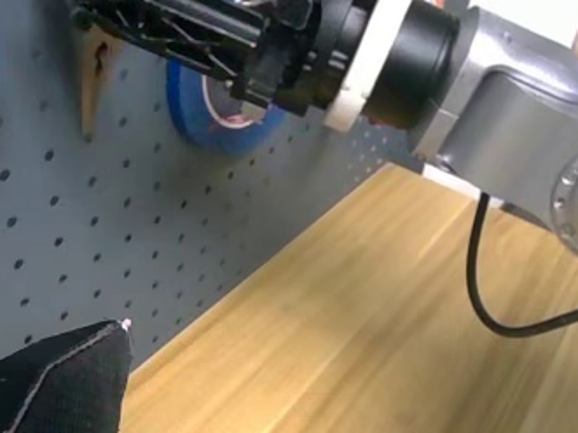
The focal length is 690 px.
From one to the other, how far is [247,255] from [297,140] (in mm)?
96

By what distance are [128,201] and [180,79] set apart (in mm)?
73

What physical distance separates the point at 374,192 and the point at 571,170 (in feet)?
1.447

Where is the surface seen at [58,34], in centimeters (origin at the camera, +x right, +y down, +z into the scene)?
(-9.3, -7.3, 28.4)

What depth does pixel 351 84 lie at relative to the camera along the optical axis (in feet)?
0.813

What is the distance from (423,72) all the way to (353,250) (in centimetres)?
35.4

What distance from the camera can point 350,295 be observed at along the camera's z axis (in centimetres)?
54.4

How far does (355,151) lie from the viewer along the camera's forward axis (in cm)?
63.6

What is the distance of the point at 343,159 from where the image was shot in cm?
61.8

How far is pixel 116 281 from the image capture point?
0.394 m

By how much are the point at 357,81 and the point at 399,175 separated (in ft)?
1.572

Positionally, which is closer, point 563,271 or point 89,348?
point 89,348

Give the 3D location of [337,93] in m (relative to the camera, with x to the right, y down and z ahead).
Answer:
(0.018, -0.044, 0.252)

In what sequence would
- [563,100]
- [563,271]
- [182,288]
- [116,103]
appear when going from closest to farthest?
[563,100] < [116,103] < [182,288] < [563,271]

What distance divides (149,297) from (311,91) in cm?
22.2

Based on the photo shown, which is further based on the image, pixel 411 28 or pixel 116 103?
pixel 116 103

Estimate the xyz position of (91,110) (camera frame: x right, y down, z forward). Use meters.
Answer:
(-0.089, -0.047, 0.316)

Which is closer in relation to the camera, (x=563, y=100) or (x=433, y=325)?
(x=563, y=100)

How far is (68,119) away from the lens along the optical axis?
1.025 feet

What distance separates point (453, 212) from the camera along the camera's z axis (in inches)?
26.71

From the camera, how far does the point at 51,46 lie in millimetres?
283

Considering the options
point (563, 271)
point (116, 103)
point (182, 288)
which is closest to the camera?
point (116, 103)

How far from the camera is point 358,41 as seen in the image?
24.4 centimetres
